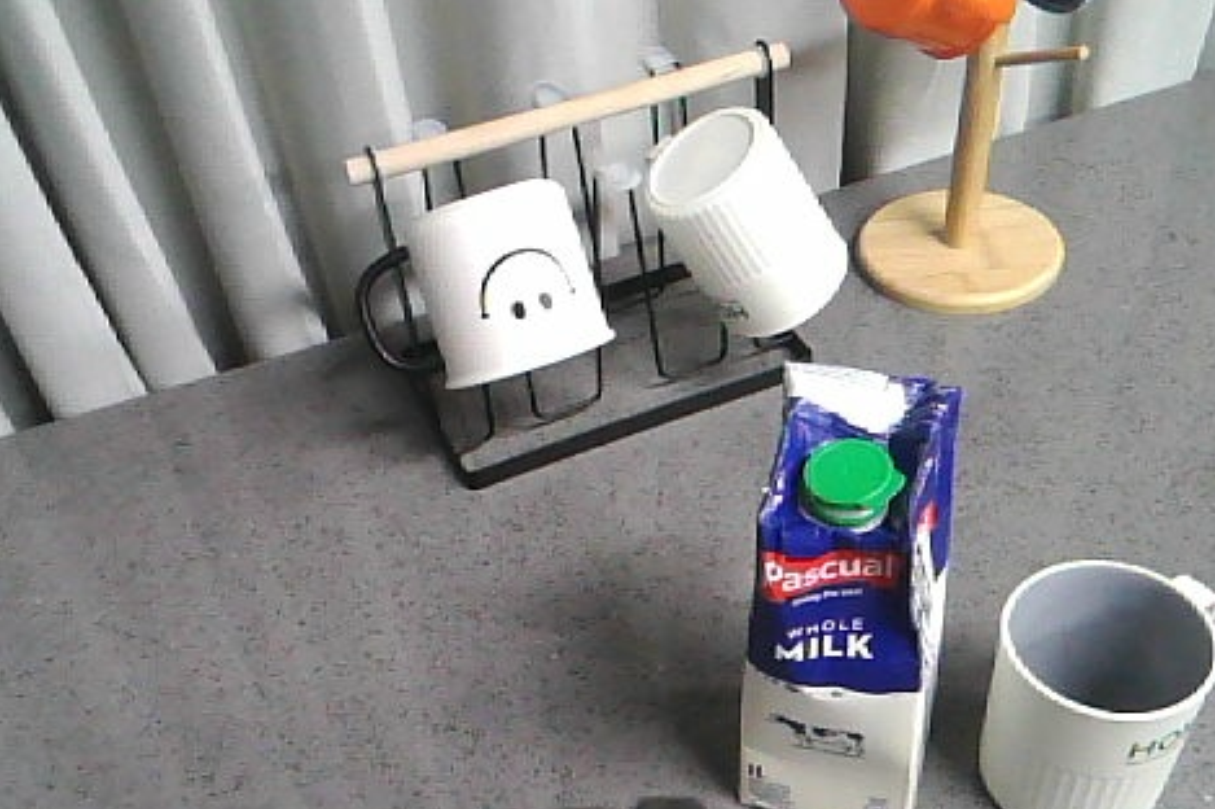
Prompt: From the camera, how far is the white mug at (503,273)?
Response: 62 cm from the camera.

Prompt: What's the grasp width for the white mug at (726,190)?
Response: The white mug at (726,190): about 7 cm.

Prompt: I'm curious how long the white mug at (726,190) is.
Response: I'd put the white mug at (726,190) at 12 cm.

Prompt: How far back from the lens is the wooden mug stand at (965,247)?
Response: About 84 cm from the camera.

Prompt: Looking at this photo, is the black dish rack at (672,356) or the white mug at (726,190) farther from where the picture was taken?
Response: The black dish rack is further away.

